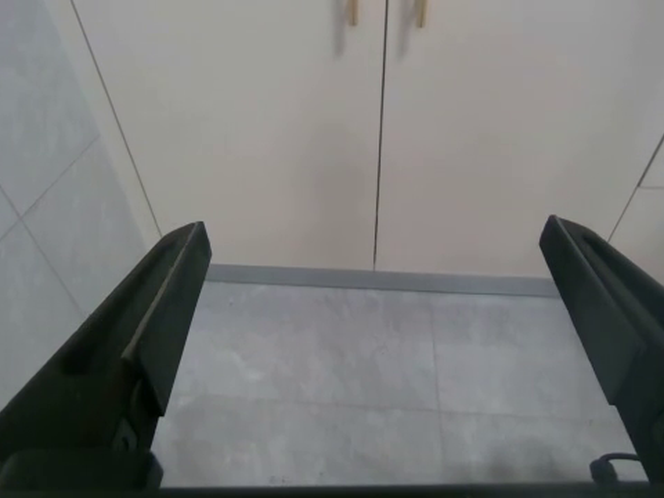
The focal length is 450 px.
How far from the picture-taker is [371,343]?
88.0cm

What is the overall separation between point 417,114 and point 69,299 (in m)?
0.548

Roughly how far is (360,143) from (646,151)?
42.0 centimetres

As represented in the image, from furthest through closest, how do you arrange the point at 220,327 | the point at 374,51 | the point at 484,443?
the point at 220,327
the point at 484,443
the point at 374,51

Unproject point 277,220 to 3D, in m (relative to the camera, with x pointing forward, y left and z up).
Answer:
(0.788, 0.095, 0.050)

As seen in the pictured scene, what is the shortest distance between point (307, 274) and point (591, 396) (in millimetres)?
587

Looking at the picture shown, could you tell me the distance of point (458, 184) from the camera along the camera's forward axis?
70.5 cm

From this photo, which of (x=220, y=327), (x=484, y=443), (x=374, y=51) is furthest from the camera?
(x=220, y=327)

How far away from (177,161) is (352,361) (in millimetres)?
472

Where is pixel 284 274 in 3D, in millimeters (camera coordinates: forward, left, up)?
(966, 102, -54)

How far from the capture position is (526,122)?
62.1 cm

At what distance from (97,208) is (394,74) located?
478 millimetres

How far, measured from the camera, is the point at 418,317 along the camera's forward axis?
0.923 m

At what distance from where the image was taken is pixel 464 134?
2.109ft

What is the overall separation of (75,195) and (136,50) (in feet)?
0.707

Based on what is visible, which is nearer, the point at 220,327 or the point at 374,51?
the point at 374,51

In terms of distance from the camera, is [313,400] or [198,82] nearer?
[198,82]

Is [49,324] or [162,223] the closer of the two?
[49,324]

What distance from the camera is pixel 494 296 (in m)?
0.949

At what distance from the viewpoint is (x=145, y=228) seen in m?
0.819

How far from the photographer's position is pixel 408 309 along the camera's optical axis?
93.8 cm

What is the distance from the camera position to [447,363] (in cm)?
84.2

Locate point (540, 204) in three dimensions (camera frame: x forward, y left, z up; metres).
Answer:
(0.722, -0.340, 0.074)
